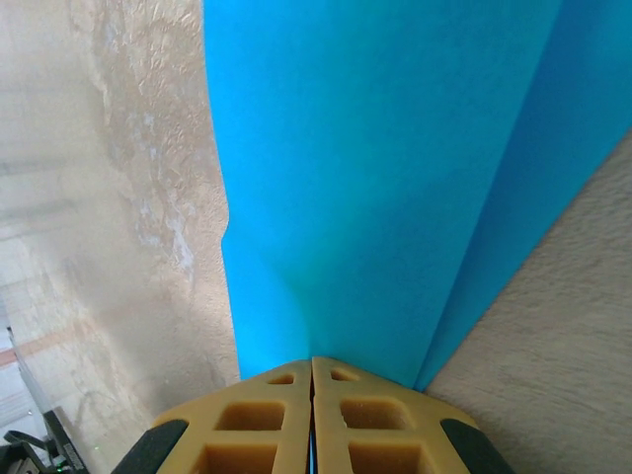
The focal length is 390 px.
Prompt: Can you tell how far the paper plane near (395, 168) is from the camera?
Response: 6.5 centimetres

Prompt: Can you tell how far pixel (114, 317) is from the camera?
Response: 19.8 centimetres

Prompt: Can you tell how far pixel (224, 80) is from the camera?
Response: 8.8 centimetres

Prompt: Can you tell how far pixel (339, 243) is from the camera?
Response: 7.8 centimetres

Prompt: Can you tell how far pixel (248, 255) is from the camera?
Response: 10.0 centimetres

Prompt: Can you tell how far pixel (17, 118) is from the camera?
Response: 23.5 centimetres

